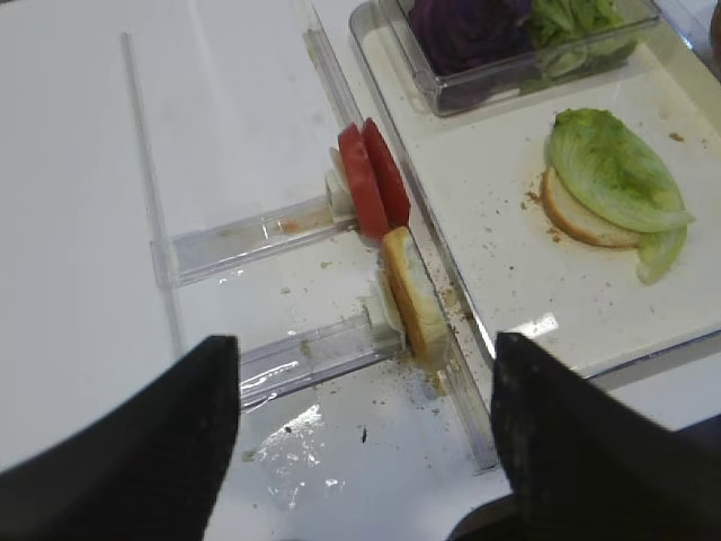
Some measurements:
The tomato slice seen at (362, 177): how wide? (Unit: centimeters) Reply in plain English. A grasp on the tomato slice seen at (362, 177) requires a jaw opening of about 1.8 cm.
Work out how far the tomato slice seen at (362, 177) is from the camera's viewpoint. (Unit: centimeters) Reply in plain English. Along the camera's viewing axis, the tomato slice seen at (362, 177) is 35.6 cm out.
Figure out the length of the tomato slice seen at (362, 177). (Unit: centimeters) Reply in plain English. The maximum extent of the tomato slice seen at (362, 177) is roughly 7.7 cm.
